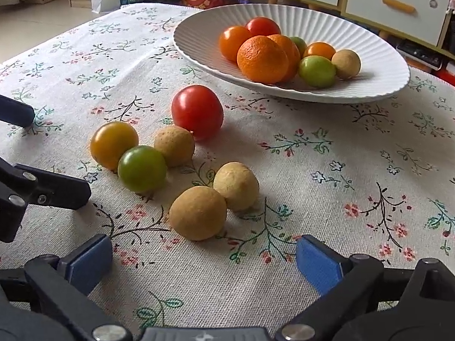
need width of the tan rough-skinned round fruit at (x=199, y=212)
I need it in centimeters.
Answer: 2.7 cm.
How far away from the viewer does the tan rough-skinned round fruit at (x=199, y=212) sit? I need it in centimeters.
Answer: 14.5 cm.
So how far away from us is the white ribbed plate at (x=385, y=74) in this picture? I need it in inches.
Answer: 8.9 in.
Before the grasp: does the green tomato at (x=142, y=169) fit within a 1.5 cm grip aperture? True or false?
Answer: False.
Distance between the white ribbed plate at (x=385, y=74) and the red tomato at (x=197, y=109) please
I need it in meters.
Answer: 0.164 m.
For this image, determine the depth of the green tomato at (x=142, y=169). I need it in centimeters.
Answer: 16.7 cm.
